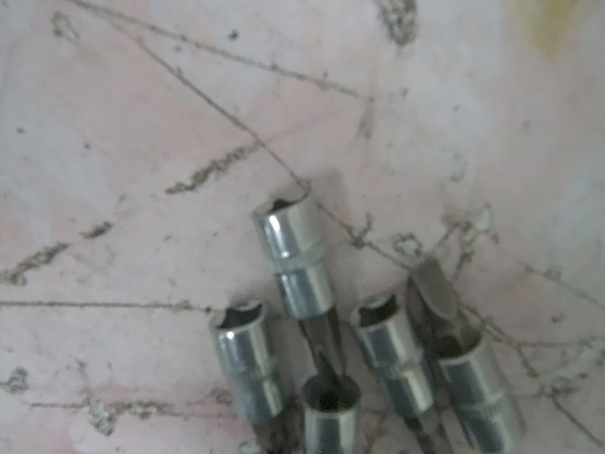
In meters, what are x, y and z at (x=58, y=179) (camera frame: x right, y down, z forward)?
(-0.043, -0.008, 0.086)

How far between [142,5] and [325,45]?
0.03m

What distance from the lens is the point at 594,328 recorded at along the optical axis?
8.3 centimetres

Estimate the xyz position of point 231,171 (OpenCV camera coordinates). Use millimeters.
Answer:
(-12, -9, 82)

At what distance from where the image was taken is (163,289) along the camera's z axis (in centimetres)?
8.9

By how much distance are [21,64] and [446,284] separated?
0.263 feet

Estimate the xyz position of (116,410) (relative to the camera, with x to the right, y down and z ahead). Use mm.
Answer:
(-37, 35, 97)

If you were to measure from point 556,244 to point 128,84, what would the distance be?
3.03 inches

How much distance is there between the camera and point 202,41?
0.08m

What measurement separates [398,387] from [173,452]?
50 millimetres

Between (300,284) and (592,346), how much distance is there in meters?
0.06

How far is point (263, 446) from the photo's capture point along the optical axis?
87 millimetres

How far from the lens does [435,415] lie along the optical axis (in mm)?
82

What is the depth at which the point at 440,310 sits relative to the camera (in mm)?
81

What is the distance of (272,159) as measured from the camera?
0.08m

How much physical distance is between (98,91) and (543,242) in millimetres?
80

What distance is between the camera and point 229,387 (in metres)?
0.09

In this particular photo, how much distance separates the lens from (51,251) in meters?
0.09
